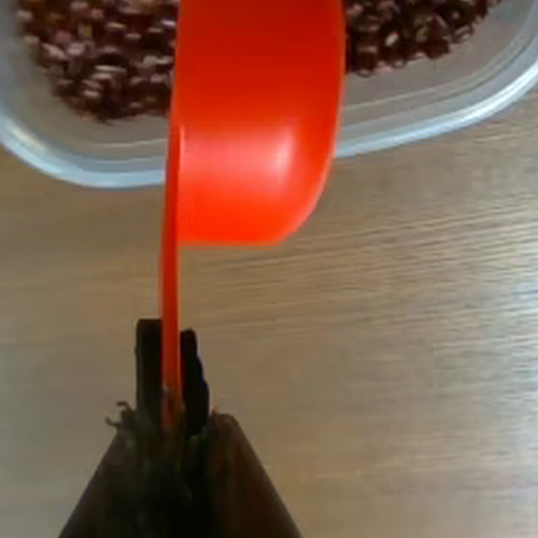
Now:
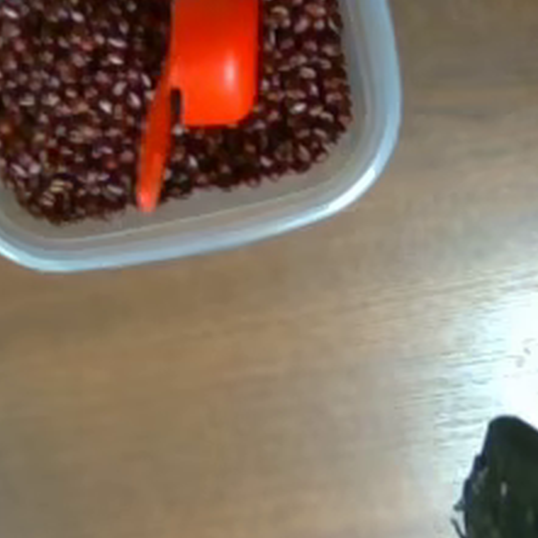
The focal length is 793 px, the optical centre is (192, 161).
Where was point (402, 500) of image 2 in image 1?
[519, 448]
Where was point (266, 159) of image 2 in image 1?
[389, 36]
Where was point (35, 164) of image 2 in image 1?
[75, 42]
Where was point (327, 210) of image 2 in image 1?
[472, 114]
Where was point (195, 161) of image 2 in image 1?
hidden
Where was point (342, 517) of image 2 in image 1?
[445, 462]
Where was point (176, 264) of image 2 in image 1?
hidden
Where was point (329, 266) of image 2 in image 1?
[453, 175]
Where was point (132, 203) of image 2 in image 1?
hidden
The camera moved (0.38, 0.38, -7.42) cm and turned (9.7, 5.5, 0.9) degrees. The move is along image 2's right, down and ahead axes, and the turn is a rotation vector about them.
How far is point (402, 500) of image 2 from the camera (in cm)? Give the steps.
Match in image 1: (519, 448)
Lens distortion: small
With the camera's turn undone = (519, 448) rotated by (-9.7, -5.5, -0.9) degrees = (460, 592)
Parallax in y = 592 - 500 = 92 px
Pixels from centre = 592 - 161 = 431 px
Depth = (focal length * move down - pixels from centre * move ahead) / parallax = (793 * 0.38 - 431 * (-7.42)) / 92 = (301.34 - (-3198.02)) / 92 = 3499.36 / 92 = 38.0 cm
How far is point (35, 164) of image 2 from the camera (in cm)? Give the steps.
Match in image 1: (75, 42)
Lens distortion: small
With the camera's turn undone = (75, 42) rotated by (-9.7, -5.5, -0.9) degrees = (-3, 179)
Parallax in x = -3 - 35 = -38 px
Pixels from centre = -3 - 192 = -195 px
Depth = (focal length * move right - pixels from centre * move ahead) / parallax = (793 * 0.38 - (-195) * (-7.42)) / (-38) = (301.34 - 1446.9) / (-38) = -1145.56 / (-38) = 30.1 cm
